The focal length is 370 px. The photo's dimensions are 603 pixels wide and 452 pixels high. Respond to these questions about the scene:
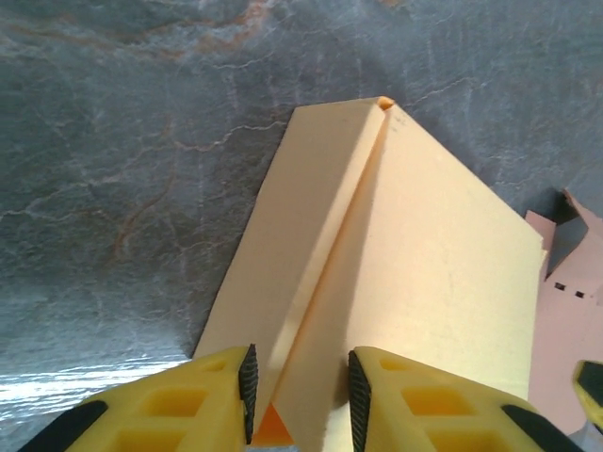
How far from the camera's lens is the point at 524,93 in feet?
0.743

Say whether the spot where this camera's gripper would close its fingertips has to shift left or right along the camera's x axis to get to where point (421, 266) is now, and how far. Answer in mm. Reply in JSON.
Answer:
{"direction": "right", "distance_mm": 38}

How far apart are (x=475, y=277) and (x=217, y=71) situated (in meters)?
0.117

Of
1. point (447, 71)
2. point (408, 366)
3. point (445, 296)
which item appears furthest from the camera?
point (447, 71)

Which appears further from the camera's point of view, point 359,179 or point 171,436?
point 359,179

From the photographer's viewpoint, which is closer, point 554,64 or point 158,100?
point 158,100

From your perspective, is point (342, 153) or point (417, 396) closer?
point (417, 396)

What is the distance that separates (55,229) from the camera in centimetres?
10.0

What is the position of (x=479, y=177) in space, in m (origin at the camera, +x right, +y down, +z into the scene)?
(0.108, -0.029, 0.218)

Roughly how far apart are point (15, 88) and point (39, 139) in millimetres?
13

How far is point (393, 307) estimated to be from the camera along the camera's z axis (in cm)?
10.7

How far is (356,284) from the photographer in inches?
3.80

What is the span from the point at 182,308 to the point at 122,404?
2.56 inches

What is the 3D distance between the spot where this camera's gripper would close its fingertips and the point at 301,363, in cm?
0.5

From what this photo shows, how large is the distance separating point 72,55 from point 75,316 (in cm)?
7.2

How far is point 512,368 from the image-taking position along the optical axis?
163mm

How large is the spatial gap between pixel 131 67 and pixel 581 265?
0.335 metres

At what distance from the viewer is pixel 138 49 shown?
102 mm

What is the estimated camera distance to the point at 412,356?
11.4 cm

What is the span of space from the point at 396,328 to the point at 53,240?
99 millimetres

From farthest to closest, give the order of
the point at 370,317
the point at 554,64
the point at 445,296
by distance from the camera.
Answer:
the point at 554,64, the point at 445,296, the point at 370,317

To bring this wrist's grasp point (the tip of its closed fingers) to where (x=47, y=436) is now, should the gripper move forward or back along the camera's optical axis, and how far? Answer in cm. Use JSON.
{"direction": "back", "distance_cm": 3.9}

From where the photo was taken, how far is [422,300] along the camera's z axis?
11.6cm

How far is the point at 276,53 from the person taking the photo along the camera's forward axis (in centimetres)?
12.6

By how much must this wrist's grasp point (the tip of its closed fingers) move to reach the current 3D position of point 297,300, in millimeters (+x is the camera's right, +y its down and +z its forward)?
(-1, -15, 8)

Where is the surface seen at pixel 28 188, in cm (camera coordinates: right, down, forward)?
(-6.9, -1.0, 9.5)

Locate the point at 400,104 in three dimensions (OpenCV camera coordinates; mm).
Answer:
(47, -55, 166)
